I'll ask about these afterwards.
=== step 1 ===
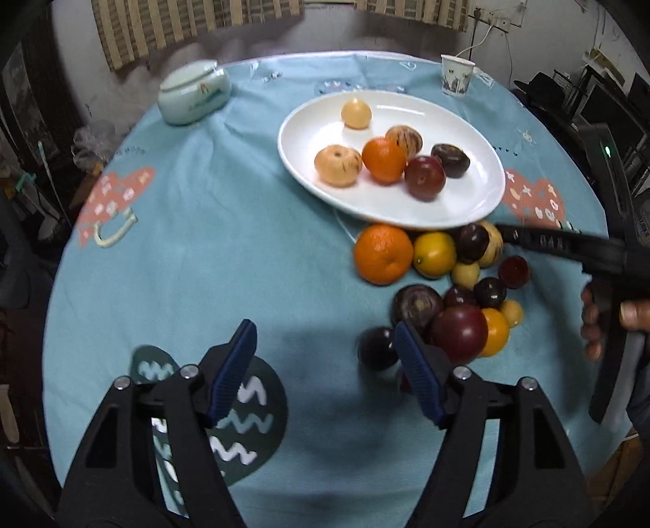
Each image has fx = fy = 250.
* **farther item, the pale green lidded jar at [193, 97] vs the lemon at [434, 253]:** the pale green lidded jar
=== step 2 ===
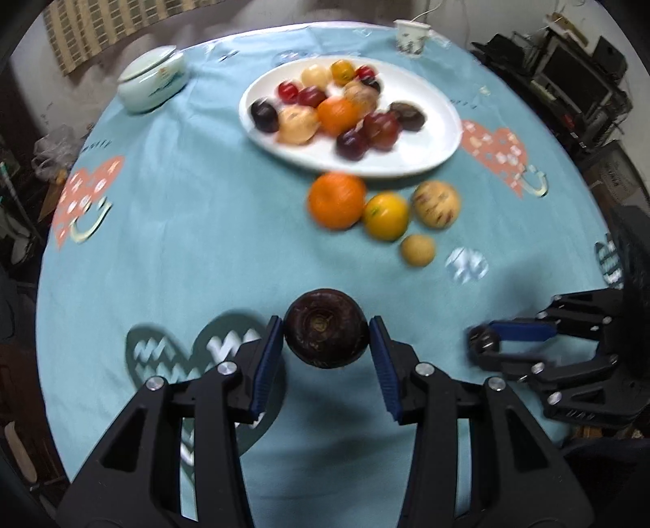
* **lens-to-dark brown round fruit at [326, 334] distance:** 11.3 cm
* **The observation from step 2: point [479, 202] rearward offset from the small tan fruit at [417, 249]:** 4.5 cm
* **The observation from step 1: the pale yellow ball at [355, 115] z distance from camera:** 26.9 cm
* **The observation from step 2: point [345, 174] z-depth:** 18.6 cm
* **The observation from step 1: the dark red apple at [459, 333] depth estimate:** 12.6 cm
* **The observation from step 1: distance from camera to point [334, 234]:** 21.4 cm
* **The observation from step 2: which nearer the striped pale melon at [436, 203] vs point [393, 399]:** point [393, 399]
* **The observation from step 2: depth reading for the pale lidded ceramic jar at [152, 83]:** 23.9 cm
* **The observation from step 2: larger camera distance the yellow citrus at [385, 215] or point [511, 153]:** point [511, 153]
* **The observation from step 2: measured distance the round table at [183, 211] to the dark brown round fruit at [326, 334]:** 18.2 cm
